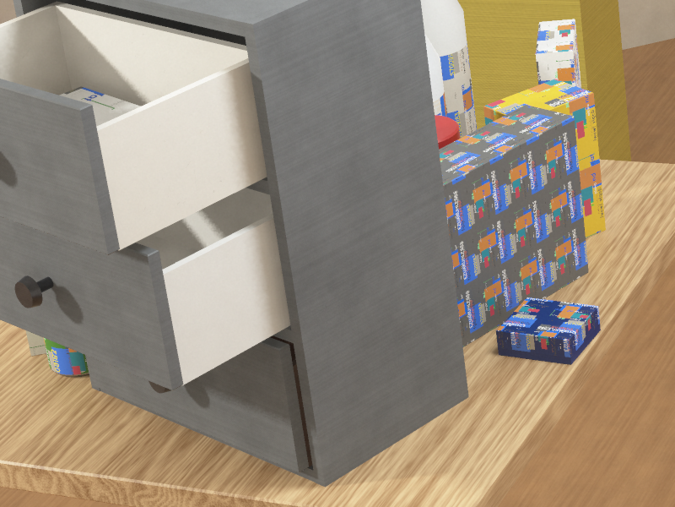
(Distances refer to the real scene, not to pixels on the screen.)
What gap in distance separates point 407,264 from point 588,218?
418mm

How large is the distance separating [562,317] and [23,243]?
0.530m

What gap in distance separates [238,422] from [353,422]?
10.7cm

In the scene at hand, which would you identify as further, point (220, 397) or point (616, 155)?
point (616, 155)

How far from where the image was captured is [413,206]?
6.293ft

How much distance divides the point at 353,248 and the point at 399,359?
12.9 centimetres

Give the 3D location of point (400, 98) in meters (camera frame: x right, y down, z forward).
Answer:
(0.053, -0.132, 1.877)

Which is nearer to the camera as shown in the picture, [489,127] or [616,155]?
[489,127]

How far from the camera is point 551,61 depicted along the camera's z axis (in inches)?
91.44

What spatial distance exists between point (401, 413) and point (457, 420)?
0.191 ft

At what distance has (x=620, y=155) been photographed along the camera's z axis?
4.250 metres

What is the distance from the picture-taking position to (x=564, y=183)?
2169 millimetres

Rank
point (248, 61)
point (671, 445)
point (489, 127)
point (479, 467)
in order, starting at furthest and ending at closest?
point (671, 445)
point (489, 127)
point (479, 467)
point (248, 61)

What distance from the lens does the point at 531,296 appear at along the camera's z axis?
2.172 m

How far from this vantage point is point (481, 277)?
6.933ft

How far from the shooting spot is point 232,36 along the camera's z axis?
6.807 ft

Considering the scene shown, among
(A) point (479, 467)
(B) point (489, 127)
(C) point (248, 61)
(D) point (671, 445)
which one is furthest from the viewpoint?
(D) point (671, 445)

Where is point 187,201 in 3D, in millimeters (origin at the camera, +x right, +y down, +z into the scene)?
(-119, -41, 1761)

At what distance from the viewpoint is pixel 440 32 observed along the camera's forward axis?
2.404m

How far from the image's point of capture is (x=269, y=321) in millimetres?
1855

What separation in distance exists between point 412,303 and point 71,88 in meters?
0.370

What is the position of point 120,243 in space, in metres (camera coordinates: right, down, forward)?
(-0.169, -0.008, 1.721)

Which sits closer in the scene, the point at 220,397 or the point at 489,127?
the point at 220,397
